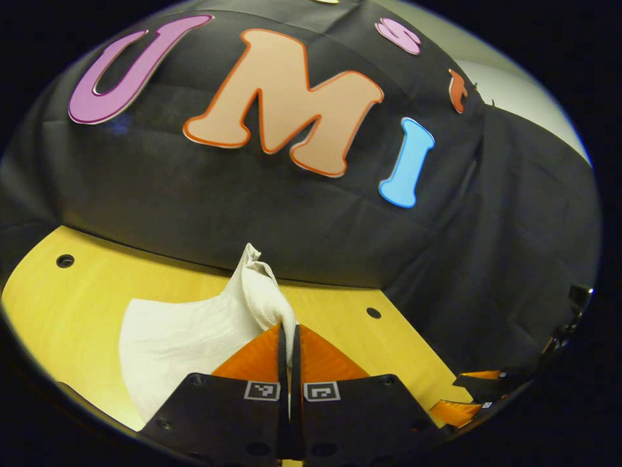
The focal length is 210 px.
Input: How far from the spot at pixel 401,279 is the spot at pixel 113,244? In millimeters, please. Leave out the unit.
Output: 897
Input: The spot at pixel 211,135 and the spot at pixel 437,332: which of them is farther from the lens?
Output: spot at pixel 437,332
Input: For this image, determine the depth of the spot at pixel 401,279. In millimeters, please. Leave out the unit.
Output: 680
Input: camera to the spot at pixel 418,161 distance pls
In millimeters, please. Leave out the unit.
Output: 479
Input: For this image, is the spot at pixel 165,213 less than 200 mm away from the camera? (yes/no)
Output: no
